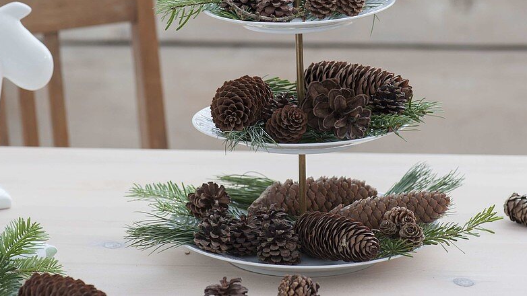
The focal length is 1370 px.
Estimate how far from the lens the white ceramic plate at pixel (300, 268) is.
Estimated at 1.4 m.
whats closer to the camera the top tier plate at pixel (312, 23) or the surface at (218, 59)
It looks like the top tier plate at pixel (312, 23) is nearer.
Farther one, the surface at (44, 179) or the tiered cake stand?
The surface at (44, 179) is the farther one.
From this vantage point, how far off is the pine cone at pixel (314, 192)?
1.5 m or so.
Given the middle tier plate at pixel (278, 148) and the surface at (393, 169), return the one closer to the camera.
That would be the middle tier plate at pixel (278, 148).
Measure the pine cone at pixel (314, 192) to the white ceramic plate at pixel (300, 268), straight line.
Approximately 0.1 m.
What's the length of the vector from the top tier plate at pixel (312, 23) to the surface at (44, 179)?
That's roughly 0.5 m.
